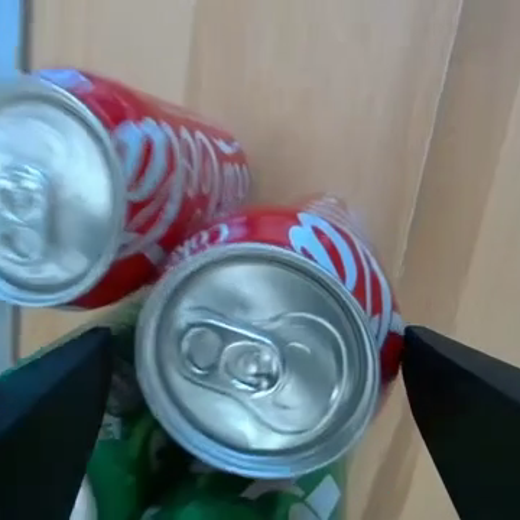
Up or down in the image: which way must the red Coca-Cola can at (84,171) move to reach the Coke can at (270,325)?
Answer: down
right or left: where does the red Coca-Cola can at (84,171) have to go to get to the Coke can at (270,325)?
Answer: right
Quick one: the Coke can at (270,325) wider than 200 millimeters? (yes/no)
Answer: No
